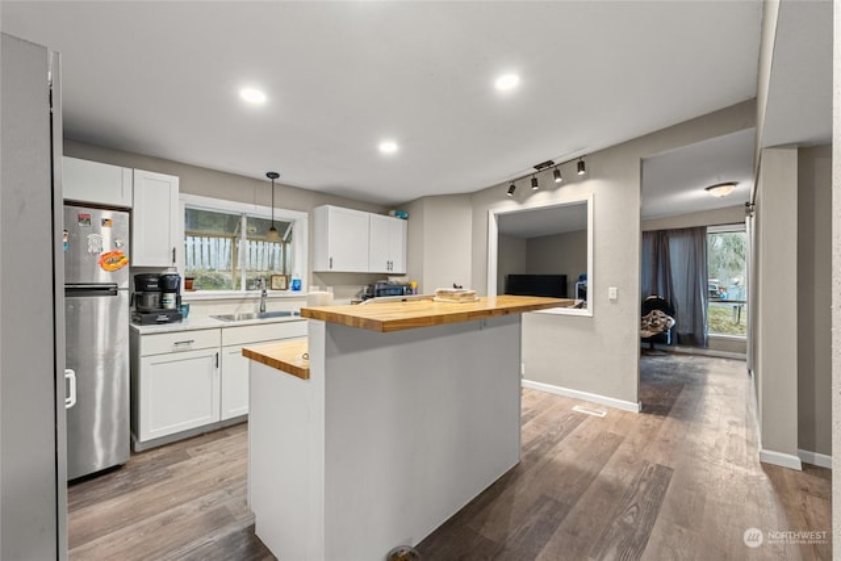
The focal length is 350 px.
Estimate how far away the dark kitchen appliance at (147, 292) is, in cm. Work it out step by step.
Opposite edges: (147, 273), (147, 311)
Physical size ≈ 31.0 cm
Size in the image = 311 − 273 = 38 px
Depth = focal length × physical size / size in the image = 350 × 31.0 / 38 = 285.5 cm
